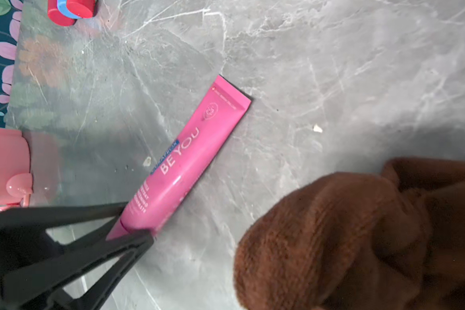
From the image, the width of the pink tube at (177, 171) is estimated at 32 millimetres.
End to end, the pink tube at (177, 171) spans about 130 millimetres.
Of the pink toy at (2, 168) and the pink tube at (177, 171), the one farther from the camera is the pink toy.
